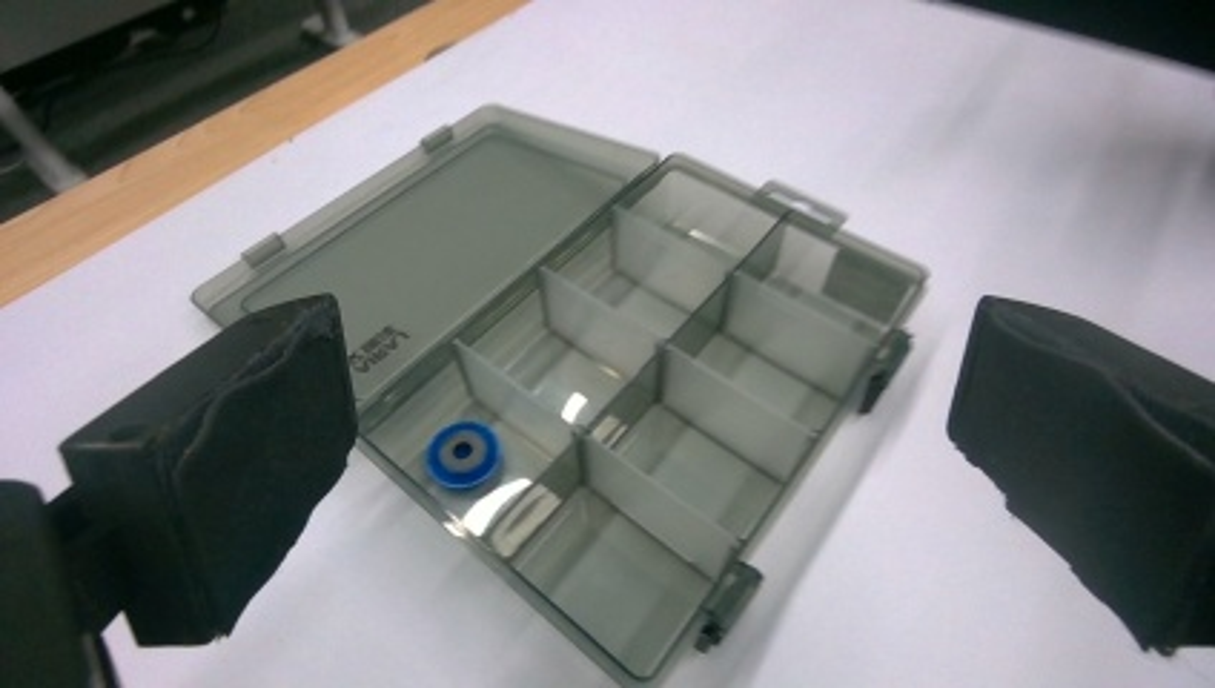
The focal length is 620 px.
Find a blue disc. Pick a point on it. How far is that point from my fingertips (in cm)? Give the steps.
Where the fingertips would meet: pixel (635, 317), depth ~ 10.8 cm
Blue disc: pixel (462, 451), depth ~ 25.0 cm
Forward = object depth - fingertip depth = 25.0 - 10.8 = 14.2 cm
Right of the fingertips ~ -6.3 cm
Down from the fingertips ~ 4.8 cm
Distance = sqrt(forward**2 + right**2 + down**2) = sqrt(14.2**2 + (-6.3)**2 + 4.8**2) = 16.3 cm
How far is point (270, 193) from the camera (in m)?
0.357
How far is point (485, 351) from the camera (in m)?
0.279
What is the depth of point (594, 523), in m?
0.235
